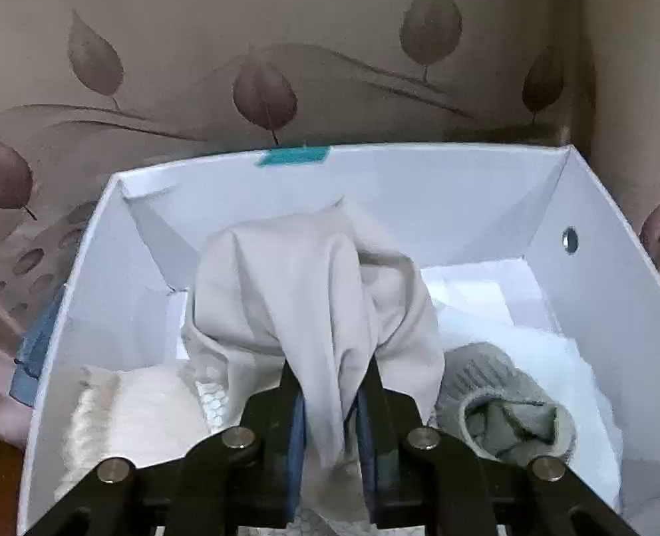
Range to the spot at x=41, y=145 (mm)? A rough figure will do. ~320 millimetres.
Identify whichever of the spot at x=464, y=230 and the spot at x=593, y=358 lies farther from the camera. The spot at x=464, y=230.
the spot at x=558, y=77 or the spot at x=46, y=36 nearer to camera The spot at x=46, y=36.
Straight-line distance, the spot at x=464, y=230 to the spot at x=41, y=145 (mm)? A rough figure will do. ~398 millimetres.
